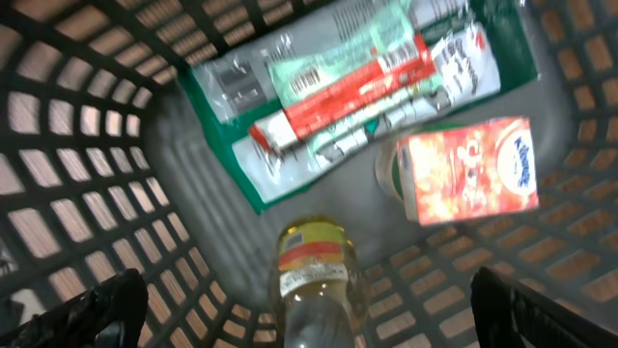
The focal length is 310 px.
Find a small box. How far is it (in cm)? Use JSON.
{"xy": [466, 165], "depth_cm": 18.1}
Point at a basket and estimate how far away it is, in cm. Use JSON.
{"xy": [106, 153], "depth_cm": 22.8}
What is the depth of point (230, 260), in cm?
29.8
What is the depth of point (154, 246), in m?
0.230
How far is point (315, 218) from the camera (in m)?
0.290
